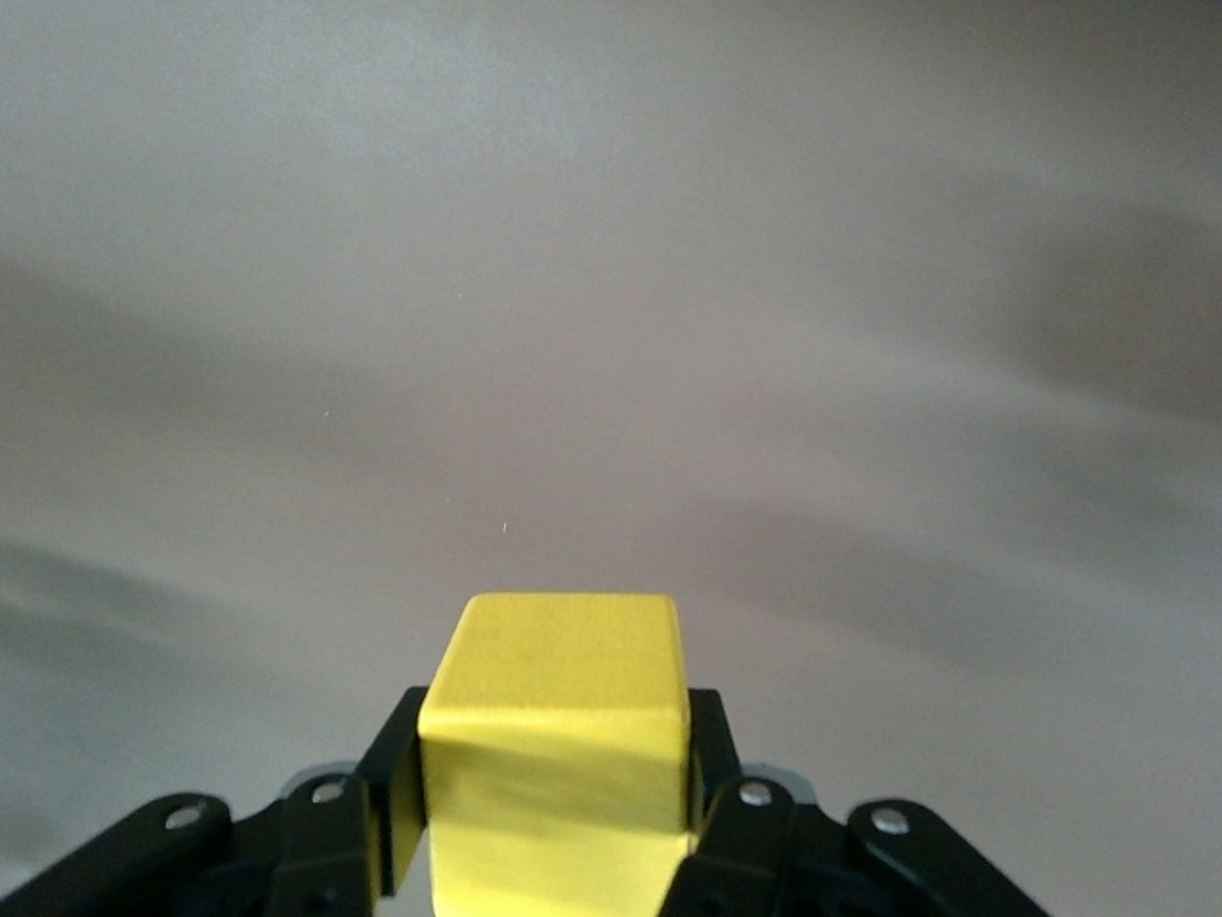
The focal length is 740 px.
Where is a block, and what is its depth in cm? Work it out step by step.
Pixel: (552, 698)
Edge pixels: (421, 754), (688, 754)
Size in the image = 688 - 421 = 267 px
Physical size: about 4.8 cm
Depth = focal length * physical size / size in the image = 740 * 4.8 / 267 = 13.3 cm
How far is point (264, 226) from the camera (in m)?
0.426
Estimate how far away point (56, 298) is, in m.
0.450
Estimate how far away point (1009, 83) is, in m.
0.370
